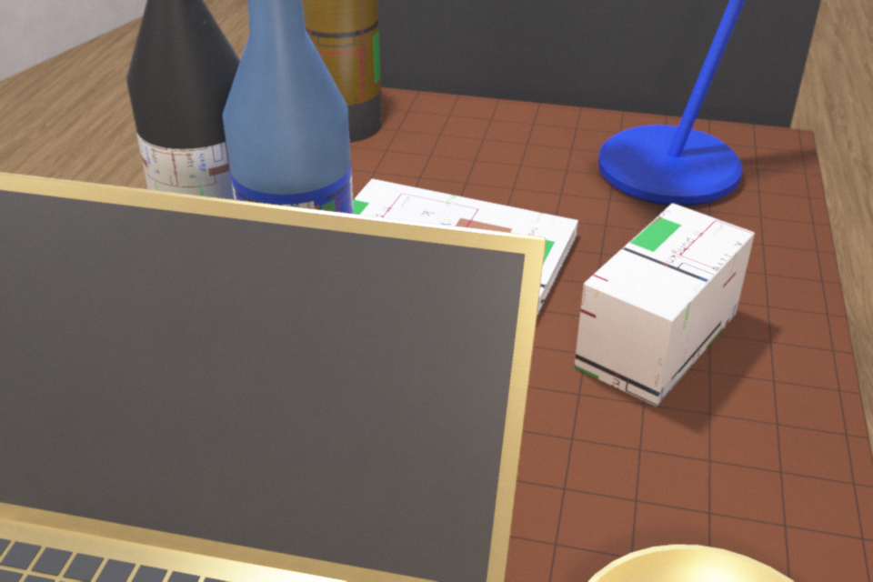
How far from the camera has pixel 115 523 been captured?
553 mm

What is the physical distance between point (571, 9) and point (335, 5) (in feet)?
1.30

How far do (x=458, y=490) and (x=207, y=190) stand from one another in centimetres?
27.8

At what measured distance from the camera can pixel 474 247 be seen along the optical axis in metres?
0.50

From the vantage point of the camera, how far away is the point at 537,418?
0.65 metres

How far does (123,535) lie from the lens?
1.814ft

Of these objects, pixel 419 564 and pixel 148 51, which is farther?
pixel 148 51

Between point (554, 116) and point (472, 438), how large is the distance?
1.860ft

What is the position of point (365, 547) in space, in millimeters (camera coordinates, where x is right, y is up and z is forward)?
(-38, -138, 527)

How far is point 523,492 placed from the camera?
599mm

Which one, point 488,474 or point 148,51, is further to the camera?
point 148,51

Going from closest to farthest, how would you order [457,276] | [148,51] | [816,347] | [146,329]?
[457,276] < [146,329] < [148,51] < [816,347]

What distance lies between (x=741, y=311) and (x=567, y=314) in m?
0.13

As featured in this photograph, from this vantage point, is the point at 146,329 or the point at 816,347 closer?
the point at 146,329

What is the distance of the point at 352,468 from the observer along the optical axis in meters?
0.52

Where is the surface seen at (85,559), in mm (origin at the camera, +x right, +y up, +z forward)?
(-194, -149, 542)

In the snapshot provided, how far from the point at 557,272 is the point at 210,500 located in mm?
353

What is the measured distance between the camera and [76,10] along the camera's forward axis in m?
3.14

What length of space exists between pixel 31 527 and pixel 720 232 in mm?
488

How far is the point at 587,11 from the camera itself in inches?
45.91

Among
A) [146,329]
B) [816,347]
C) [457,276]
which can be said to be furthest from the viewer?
[816,347]

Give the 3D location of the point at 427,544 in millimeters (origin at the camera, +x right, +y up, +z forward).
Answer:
(-5, -134, 520)

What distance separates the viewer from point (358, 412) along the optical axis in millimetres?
518
